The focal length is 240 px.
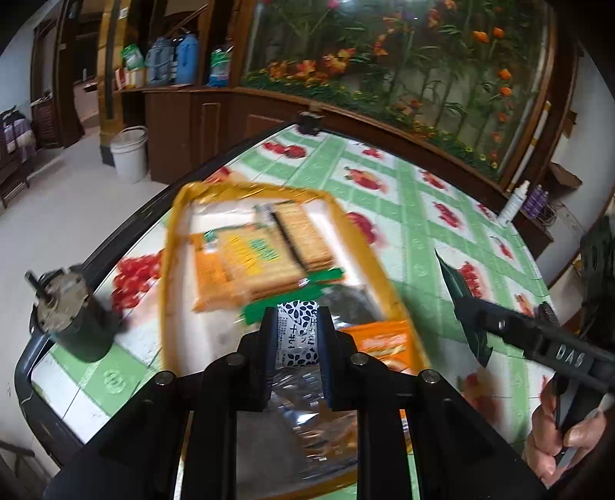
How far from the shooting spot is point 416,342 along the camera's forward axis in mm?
173

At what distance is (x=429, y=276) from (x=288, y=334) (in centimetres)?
25.5

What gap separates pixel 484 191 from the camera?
3.559 feet

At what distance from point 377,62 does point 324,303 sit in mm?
1347

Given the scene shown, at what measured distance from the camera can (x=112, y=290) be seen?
17.7 centimetres

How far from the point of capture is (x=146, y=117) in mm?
1190

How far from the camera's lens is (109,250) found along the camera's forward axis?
19.9 centimetres

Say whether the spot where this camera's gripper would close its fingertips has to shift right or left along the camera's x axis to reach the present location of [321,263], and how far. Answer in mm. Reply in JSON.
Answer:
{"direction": "right", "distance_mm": 23}

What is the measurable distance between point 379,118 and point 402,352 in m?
1.324

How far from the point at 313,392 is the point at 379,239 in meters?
0.245

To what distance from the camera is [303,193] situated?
0.297m

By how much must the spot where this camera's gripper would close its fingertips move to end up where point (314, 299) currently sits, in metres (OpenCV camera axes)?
(0.014, -0.001, 0.040)

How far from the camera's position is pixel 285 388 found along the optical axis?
4.86 inches

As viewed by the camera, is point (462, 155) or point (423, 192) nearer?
point (423, 192)

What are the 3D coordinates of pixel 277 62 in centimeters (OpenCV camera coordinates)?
(-10.7, -109.1, 104.2)

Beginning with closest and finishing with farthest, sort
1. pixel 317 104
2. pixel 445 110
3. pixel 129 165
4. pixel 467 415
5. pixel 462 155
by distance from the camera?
pixel 467 415, pixel 317 104, pixel 445 110, pixel 462 155, pixel 129 165

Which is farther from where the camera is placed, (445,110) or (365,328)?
(445,110)

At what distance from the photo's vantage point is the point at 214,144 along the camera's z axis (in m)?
1.363

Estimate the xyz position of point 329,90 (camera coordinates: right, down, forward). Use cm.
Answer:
(18.7, -89.9, 109.1)

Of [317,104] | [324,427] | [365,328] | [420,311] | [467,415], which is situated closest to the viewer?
[467,415]

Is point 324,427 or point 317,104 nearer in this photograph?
point 324,427

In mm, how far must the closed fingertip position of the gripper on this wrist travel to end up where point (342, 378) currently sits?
62

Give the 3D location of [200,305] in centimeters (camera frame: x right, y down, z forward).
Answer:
(-7.8, 4.3, 18.0)

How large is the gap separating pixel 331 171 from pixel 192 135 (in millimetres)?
1215

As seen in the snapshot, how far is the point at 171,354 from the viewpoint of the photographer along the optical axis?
127mm

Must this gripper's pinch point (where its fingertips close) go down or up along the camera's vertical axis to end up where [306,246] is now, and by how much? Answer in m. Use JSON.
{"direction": "up", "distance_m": 0.040}
